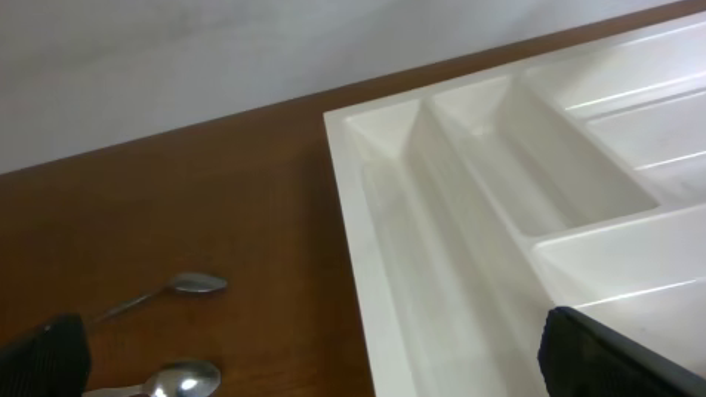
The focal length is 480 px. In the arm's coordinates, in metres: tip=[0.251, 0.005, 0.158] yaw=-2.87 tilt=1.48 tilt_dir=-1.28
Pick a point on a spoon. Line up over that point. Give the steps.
Spoon: at (184, 384)
Spot straight below the gripper: below the image
Error right in the image ≈ -0.120 m
Error up in the image ≈ 0.109 m
Image right, in the arm's axes = (cos(yaw), sin(yaw)) = (cos(-2.87), sin(-2.87)) = (-0.963, -0.268)
Image up, in the arm's axes = (-sin(yaw), cos(yaw)) = (0.268, -0.963)
Move = error right · image right + error up · image up = -0.120 · (-0.963, -0.268) + 0.109 · (0.268, -0.963) = (0.145, -0.073) m
New position = tip + move = (0.251, 0.005) + (0.145, -0.073) = (0.396, -0.068) m
Distance to move = √(0.145² + (-0.073)²) = 0.162 m
Already lined up (within 0.02 m)? 0.162 ≥ 0.02, so no
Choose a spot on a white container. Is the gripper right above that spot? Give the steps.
White container: at (564, 179)
Spot straight below the gripper: below the image
Error right in the image ≈ 0.148 m
Error up in the image ≈ 0.234 m
Image right, in the arm's axes = (cos(yaw), sin(yaw)) = (cos(-2.87), sin(-2.87)) = (-0.963, -0.268)
Image up, in the arm's axes = (-sin(yaw), cos(yaw)) = (0.268, -0.963)
Move = error right · image right + error up · image up = 0.148 · (-0.963, -0.268) + 0.234 · (0.268, -0.963) = (-0.080, -0.265) m
New position = tip + move = (0.251, 0.005) + (-0.080, -0.265) = (0.171, -0.260) m
Distance to move = √((-0.080)² + (-0.265)²) = 0.277 m
Lined up (within 0.02 m)? 0.277 ≥ 0.02, so no
